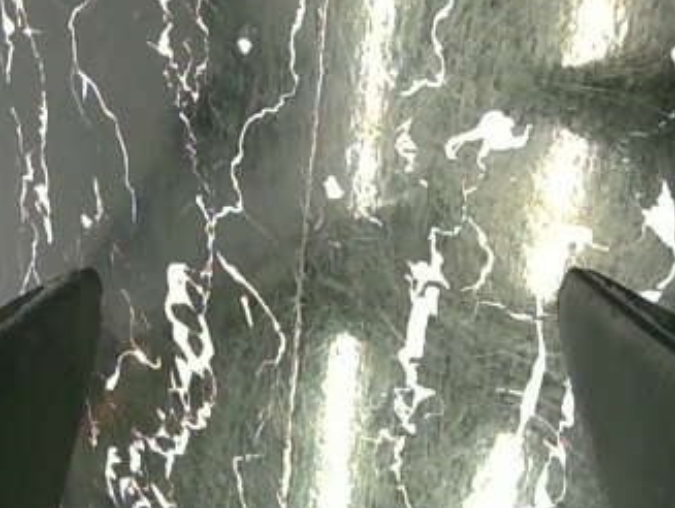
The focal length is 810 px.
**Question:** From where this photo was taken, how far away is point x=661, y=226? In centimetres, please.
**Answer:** 16.8 cm

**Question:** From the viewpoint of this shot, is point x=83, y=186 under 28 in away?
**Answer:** yep

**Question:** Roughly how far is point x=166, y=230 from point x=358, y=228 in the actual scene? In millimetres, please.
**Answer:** 90 mm

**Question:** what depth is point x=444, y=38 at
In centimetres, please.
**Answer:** 18.6 cm

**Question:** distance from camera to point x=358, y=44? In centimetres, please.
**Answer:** 20.3 cm

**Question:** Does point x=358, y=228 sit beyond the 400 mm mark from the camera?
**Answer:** nope

